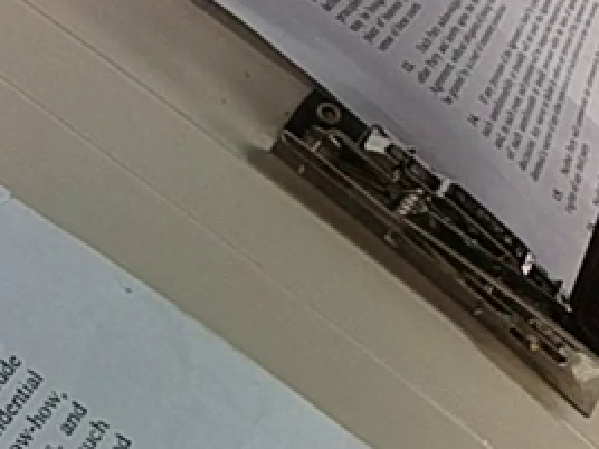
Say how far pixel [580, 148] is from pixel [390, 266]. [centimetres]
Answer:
10.0 centimetres
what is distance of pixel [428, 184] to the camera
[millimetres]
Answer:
175 millimetres
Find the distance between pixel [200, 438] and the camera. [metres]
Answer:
0.122 metres
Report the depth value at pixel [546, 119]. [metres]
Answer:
0.226 metres
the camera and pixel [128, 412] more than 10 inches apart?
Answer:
Nope
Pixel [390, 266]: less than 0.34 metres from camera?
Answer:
Yep
